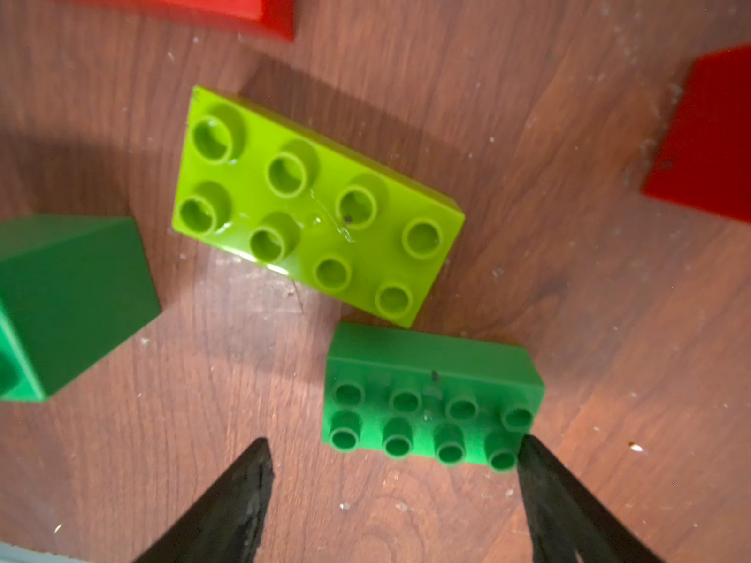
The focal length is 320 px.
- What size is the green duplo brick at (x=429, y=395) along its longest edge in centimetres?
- 6.2 cm.
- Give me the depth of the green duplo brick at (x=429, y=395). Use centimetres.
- 9.2 cm.
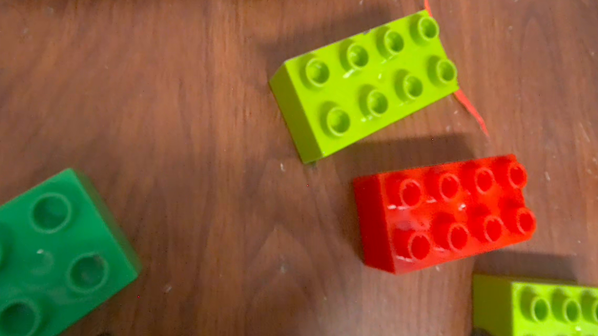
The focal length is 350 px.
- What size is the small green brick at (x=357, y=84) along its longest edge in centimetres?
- 6.5 cm.
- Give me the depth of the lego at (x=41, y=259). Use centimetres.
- 8.3 cm.
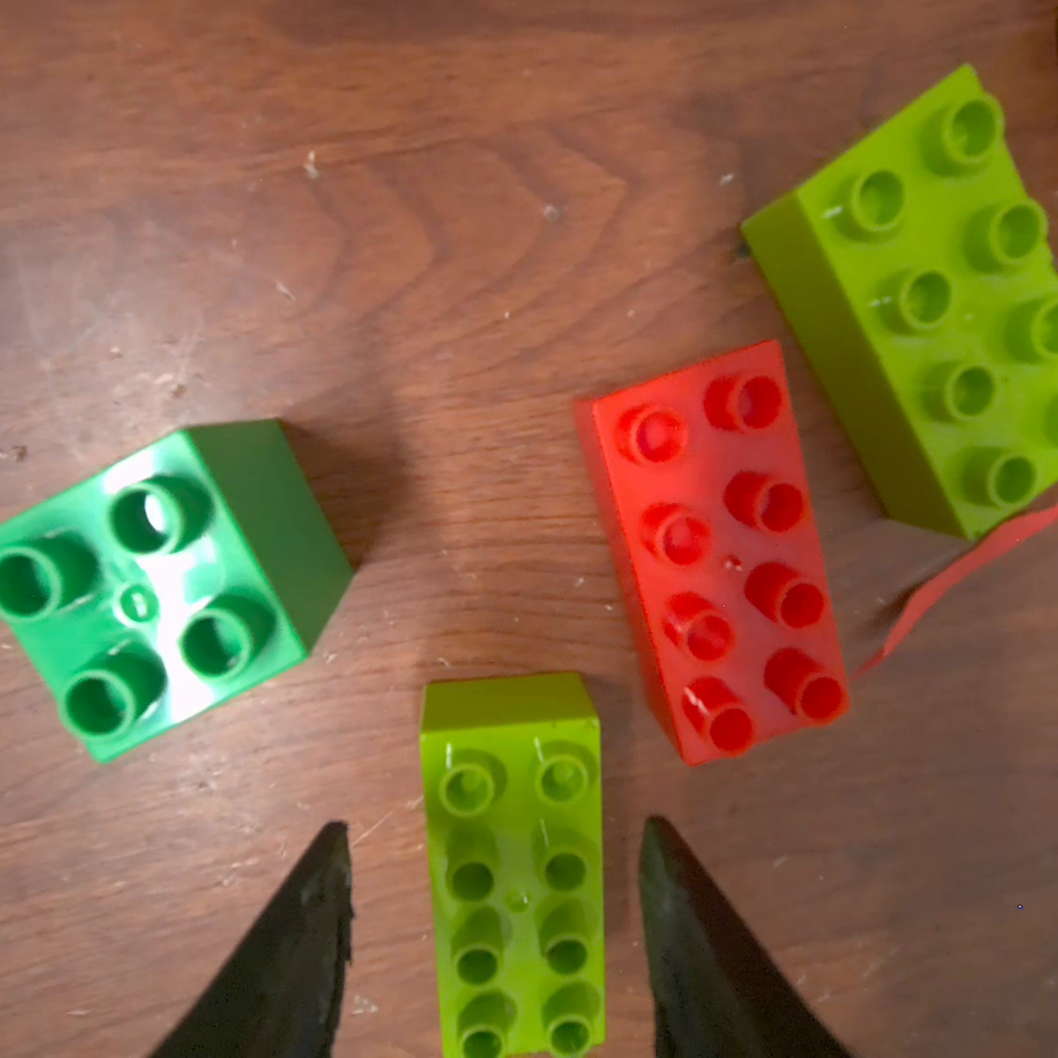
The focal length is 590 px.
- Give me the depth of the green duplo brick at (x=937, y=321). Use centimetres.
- 8.8 cm.
